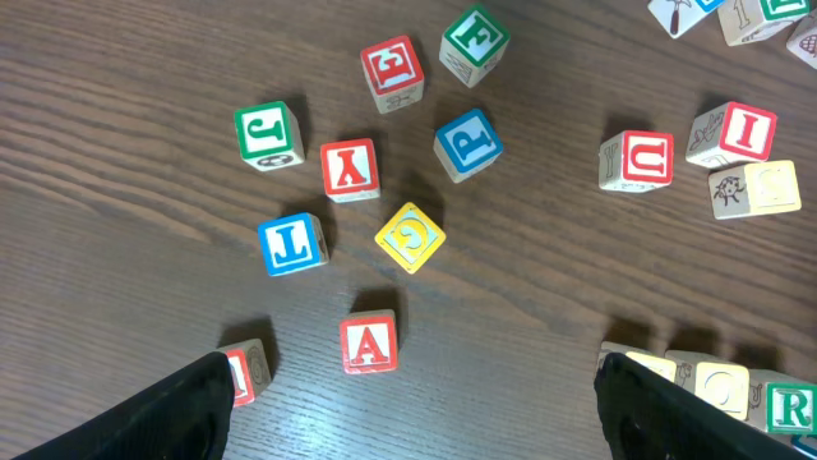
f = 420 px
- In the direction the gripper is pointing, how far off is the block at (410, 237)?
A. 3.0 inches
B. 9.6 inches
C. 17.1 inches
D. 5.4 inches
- D
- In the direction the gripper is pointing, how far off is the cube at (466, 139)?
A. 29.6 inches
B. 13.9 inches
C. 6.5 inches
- C
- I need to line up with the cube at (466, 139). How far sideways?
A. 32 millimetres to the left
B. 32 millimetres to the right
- B
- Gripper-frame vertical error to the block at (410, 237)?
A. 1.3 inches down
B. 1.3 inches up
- A
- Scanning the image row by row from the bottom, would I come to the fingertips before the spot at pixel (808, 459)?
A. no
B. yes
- A
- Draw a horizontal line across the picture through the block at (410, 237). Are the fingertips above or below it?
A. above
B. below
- B
